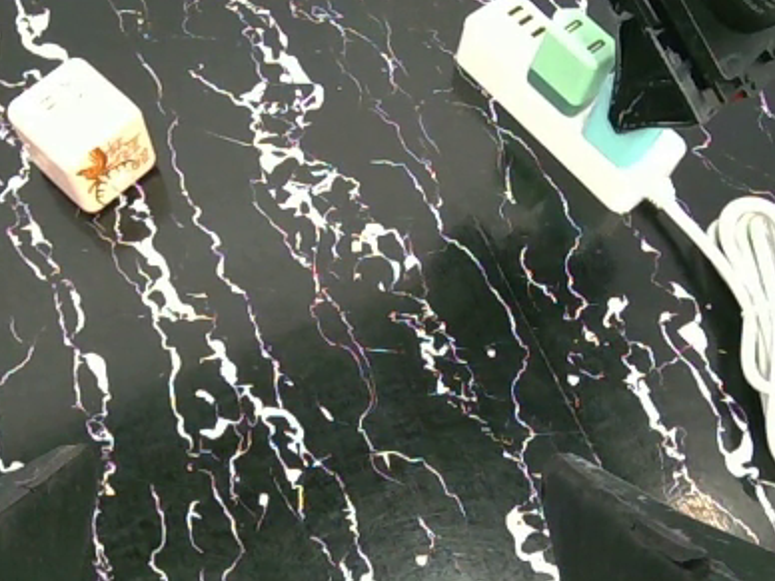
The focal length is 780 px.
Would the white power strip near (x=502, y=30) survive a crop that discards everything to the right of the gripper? no
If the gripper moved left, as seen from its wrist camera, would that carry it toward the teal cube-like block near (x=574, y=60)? no
